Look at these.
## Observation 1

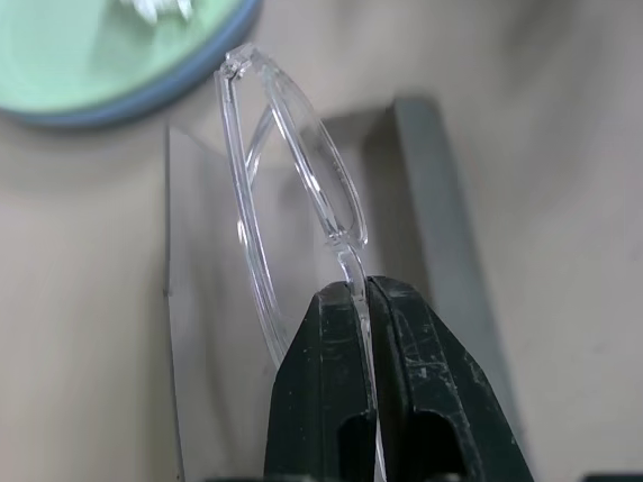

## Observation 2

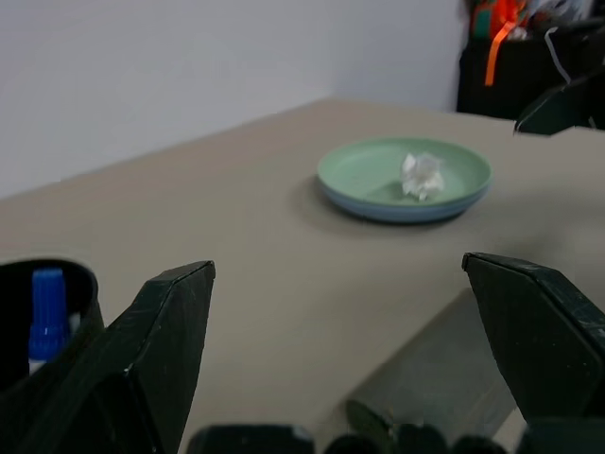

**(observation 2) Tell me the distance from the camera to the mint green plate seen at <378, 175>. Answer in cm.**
43.1 centimetres

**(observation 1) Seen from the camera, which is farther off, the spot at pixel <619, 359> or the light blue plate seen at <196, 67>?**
the light blue plate seen at <196, 67>

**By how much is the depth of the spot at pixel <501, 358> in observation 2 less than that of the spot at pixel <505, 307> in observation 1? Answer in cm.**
7.3 centimetres

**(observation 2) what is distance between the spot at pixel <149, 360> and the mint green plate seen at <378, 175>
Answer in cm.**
39.5 centimetres

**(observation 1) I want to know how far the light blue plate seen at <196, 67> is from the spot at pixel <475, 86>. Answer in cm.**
12.3 centimetres

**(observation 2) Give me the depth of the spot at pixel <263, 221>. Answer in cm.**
37.4 centimetres

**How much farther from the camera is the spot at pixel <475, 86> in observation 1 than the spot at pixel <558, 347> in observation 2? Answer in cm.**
11.9 centimetres

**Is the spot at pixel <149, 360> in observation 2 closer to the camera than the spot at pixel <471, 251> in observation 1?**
yep

